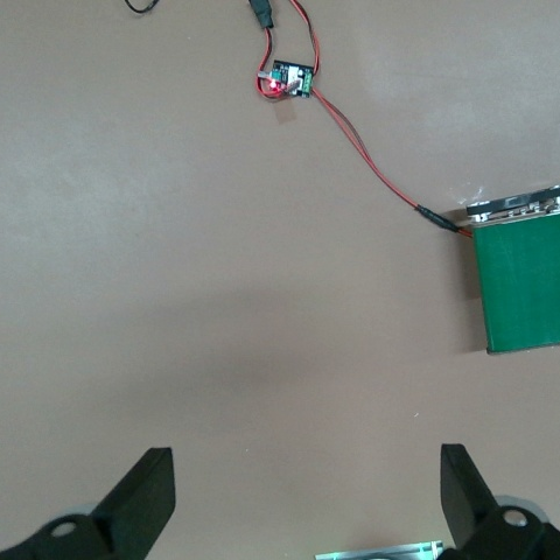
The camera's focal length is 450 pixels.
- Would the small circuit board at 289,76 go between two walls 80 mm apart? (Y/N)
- Y.
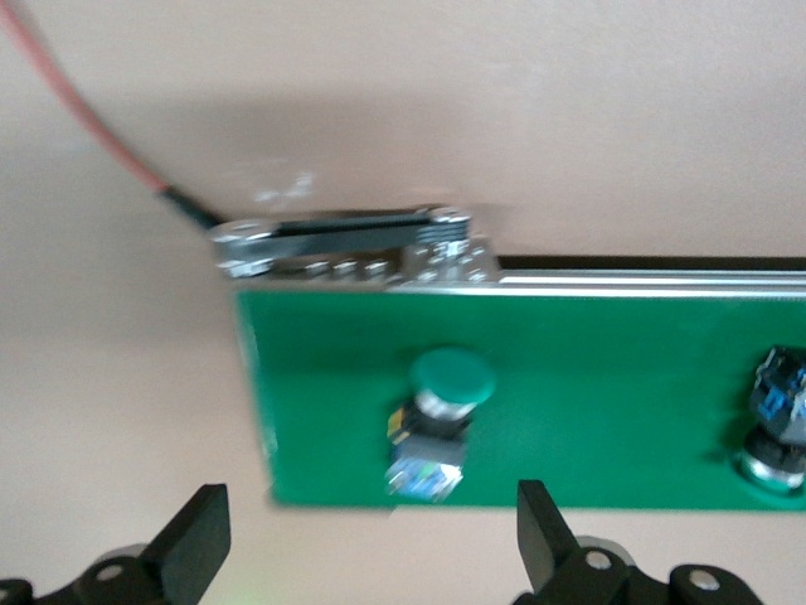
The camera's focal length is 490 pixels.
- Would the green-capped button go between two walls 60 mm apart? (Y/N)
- Y.
